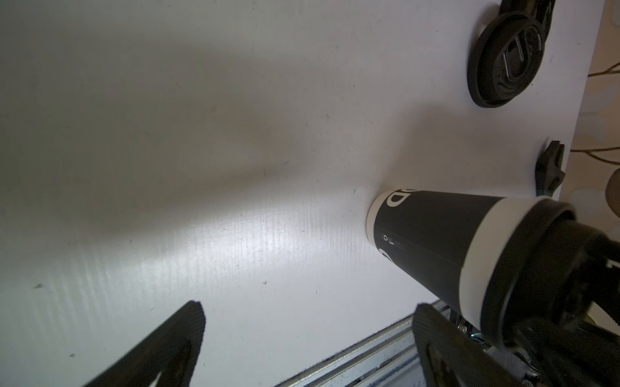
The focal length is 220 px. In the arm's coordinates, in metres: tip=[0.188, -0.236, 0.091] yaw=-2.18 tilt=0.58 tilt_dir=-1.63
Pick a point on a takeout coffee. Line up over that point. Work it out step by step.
Takeout coffee: at (436, 241)
Where the gripper would land: (254, 247)
Offset right in the image ≈ 0.097 m
Offset up in the image ≈ 0.013 m
Image right, in the arm's axes = (cos(yaw), sin(yaw)) = (cos(-2.18), sin(-2.18)) = (-0.572, -0.820)
Image up, in the arm's axes = (-sin(yaw), cos(yaw)) = (0.820, -0.572)
Move = offset right · image right + offset up · image up = 0.097 · (-0.572, -0.820) + 0.013 · (0.820, -0.572) = (-0.045, -0.087) m
New position = tip + move = (0.188, -0.236) + (-0.045, -0.087) = (0.143, -0.323) m
Distance to move = √((-0.045)² + (-0.087)²) = 0.098 m
Lined up before moving (within 0.02 m)? 0.098 ≥ 0.02, so no
